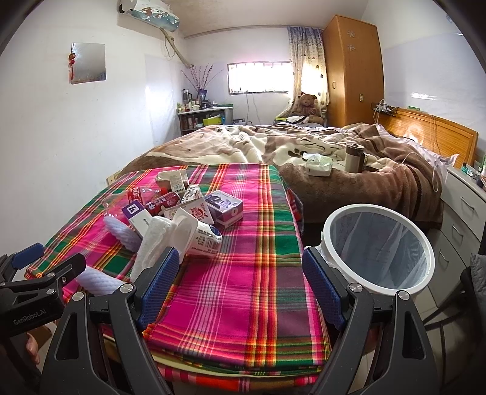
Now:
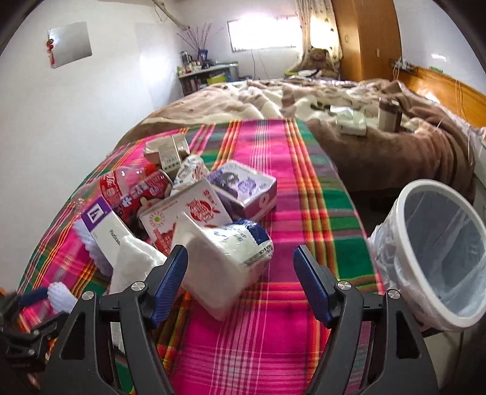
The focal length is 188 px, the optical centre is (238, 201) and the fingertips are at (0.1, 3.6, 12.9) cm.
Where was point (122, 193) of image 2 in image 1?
[144, 202]
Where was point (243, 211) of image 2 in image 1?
[222, 216]
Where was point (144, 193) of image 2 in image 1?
[163, 203]
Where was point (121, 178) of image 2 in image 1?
[142, 193]
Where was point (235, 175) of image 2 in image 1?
[219, 197]
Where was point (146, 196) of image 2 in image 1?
[164, 205]
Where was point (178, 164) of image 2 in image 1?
[183, 190]
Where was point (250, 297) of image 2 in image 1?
[222, 259]
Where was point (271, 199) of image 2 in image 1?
[239, 212]
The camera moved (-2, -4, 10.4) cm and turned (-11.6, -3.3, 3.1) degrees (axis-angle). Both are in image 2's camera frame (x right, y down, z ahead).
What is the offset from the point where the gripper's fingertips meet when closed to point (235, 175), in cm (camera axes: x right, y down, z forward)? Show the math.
Match in image 1: (219, 197)
Lens distortion: small
Without the rotation = (219, 197) rotated by (11.6, 3.3, -3.1) degrees = (228, 159)
Parallax in y = 159 - 175 = -16 px
Pixels from centre = 159 - 201 = -42 px
Depth = (focal length × move down - pixels from centre × move ahead) / parallax = (188 × (-4) - (-42) × 10.4) / (-16) = (-752 - (-436.8)) / (-16) = -315.2 / (-16) = 19.7 cm
Right of the camera = (x - centre x) × depth / focal length = (235 - 238) × 19.7 / 188 = -0.3 cm
Down from the camera = (y - centre y) × depth / focal length = (175 - 201) × 19.7 / 188 = -2.7 cm
Offset = (right, down, depth) - fingertips = (-0.3, -2.7, 19.7) - (0.1, 3.6, 12.9) = (-0.4, -6.3, 6.8) cm
Would the fingertips close on that exact spot? no
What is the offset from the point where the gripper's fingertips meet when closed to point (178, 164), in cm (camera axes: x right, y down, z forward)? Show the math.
Match in image 1: (183, 190)
Lens distortion: too large to triangulate
Depth by eye ≈ 26.5 cm
Right of the camera ≈ -8.9 cm
Down from the camera ≈ -5.5 cm
Offset = (right, down, depth) - fingertips = (-8.9, -5.5, 26.5) - (0.1, 3.6, 12.9) = (-9.0, -9.1, 13.6) cm
Would the fingertips close on that exact spot? no
